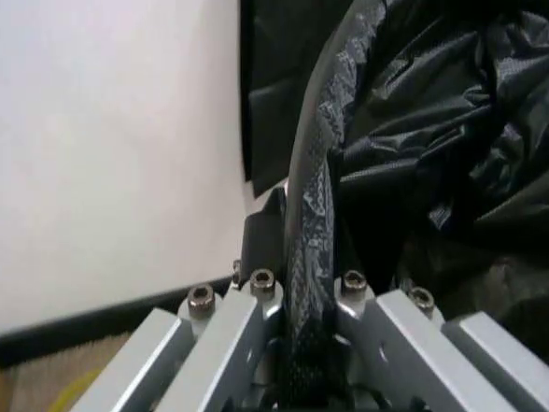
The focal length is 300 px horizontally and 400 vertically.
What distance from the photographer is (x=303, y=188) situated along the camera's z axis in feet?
0.317

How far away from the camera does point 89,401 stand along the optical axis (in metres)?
0.061

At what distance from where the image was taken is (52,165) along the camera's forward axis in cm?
35.7

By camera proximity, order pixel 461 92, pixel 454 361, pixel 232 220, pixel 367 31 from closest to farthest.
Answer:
pixel 454 361 < pixel 367 31 < pixel 461 92 < pixel 232 220

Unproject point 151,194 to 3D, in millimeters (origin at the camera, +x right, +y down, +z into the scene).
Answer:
(-173, -12, 420)

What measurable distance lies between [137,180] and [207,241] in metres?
0.136

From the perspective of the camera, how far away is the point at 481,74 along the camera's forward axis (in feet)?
0.535

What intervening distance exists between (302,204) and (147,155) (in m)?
0.352

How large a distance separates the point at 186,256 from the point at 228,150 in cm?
15.4

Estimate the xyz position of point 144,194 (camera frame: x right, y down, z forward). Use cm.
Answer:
(-18.2, -1.2, 41.6)

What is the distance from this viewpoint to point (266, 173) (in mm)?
423

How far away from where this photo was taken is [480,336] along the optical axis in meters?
0.074

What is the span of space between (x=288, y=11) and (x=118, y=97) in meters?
0.215

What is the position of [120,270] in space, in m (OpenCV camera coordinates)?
(-0.235, 0.074, 0.453)

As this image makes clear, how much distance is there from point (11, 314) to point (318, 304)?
20.57 inches

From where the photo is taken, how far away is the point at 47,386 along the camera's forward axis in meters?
0.433

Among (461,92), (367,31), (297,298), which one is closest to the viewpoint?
(297,298)

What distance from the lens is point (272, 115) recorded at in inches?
15.50

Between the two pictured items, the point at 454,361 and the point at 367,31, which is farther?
the point at 367,31

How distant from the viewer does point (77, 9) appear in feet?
1.001

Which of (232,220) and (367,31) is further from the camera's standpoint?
(232,220)

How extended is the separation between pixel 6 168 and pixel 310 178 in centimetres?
40.7

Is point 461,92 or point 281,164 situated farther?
point 281,164
